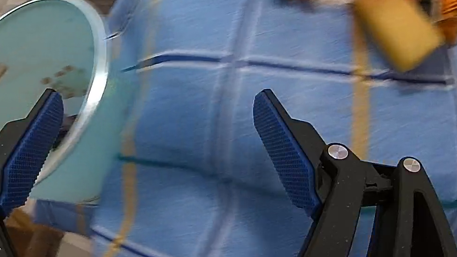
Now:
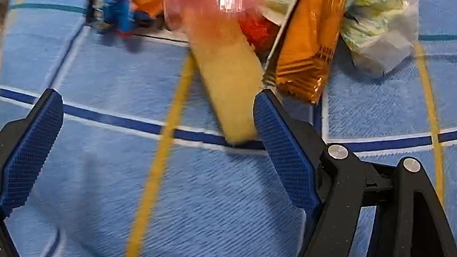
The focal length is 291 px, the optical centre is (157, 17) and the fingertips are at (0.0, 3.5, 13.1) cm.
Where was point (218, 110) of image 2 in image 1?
[398, 52]
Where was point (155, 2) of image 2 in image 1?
out of view
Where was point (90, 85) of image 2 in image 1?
[282, 42]
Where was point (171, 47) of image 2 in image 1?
[339, 8]
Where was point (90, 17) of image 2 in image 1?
out of view
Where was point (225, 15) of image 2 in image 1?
out of view
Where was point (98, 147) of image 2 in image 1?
[306, 95]
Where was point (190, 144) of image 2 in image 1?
[378, 84]
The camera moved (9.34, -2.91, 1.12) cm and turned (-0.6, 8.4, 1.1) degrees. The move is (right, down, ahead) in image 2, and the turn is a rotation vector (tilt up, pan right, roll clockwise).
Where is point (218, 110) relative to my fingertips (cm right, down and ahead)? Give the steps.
In image 1: (398, 52)
Lens distortion: too large to triangulate
Estimated depth ≈ 13.6 cm
Right of the camera ≈ 3.0 cm
Down from the camera ≈ 4.5 cm
From the fingertips = (right, down, depth) - fingertips = (3.0, 4.5, 13.6) - (0.0, 3.5, 13.1) = (3.0, 1.0, 0.5) cm
Is that point where the fingertips would close? maybe
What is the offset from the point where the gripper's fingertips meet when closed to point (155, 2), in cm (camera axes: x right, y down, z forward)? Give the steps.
In image 1: out of view, so can't triangulate
Estimated depth ≈ 18.8 cm
Right of the camera = (x - centre x) · depth / focal length = (155 - 157) · 18.8 / 291 = -0.1 cm
Down from the camera = (y - centre y) · depth / focal length = (2 - 17) · 18.8 / 291 = -1.0 cm
From the fingertips = (right, down, depth) - fingertips = (-0.1, -1.0, 18.8) - (0.0, 3.5, 13.1) = (-0.1, -4.5, 5.7) cm
Is that point where the fingertips would close? no
